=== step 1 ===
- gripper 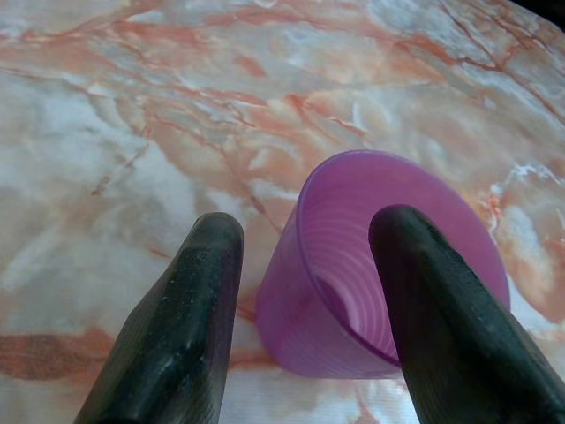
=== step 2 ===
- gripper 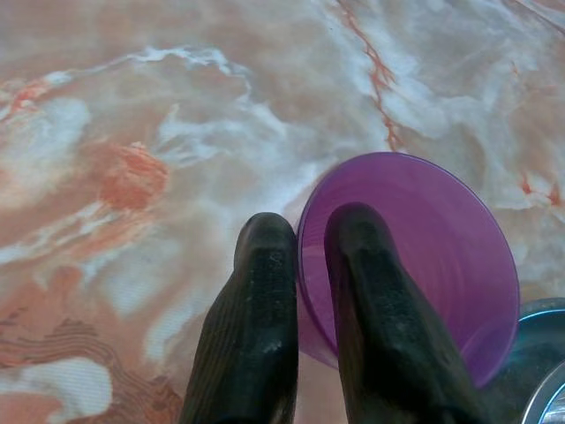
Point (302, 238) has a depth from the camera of 4.0 inches.
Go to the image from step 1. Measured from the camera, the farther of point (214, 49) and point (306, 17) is point (306, 17).
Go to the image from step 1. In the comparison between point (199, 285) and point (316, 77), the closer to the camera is point (199, 285).
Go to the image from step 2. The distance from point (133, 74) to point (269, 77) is 3.5 inches.
